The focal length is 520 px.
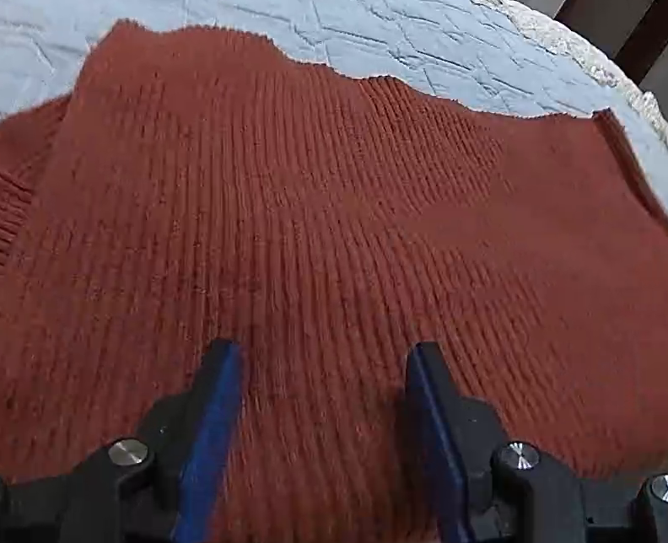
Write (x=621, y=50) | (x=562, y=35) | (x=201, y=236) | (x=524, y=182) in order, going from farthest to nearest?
(x=621, y=50) > (x=562, y=35) > (x=524, y=182) > (x=201, y=236)

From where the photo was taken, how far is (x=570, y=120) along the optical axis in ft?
0.92

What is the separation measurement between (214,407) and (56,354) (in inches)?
1.59

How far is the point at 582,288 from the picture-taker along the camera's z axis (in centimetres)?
18.7

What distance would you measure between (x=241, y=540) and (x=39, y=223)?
0.304 ft

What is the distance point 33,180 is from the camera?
0.13 metres

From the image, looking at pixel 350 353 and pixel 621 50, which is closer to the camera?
pixel 350 353

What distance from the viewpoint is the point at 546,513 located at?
67mm

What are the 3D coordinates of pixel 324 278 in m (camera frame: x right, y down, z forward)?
(-0.003, 0.002, 0.145)

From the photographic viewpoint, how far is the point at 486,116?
251 mm

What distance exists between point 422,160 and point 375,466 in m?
0.13

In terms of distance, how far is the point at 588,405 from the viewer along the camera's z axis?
0.15 metres

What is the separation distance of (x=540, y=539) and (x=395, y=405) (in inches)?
2.66

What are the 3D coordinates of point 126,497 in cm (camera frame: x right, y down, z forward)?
(-3.2, 3.6, 7.1)

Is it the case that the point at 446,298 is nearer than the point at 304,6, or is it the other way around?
the point at 446,298

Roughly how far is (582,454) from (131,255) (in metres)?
0.14

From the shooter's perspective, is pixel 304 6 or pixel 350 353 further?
pixel 304 6

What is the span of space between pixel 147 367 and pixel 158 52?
131 mm

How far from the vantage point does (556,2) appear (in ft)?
6.63

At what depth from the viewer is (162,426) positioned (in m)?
0.09

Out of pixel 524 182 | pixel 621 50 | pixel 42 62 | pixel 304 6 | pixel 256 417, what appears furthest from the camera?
pixel 621 50

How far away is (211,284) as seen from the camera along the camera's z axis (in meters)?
0.13

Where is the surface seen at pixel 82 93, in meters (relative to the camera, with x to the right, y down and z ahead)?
(-0.086, -0.059, 0.155)
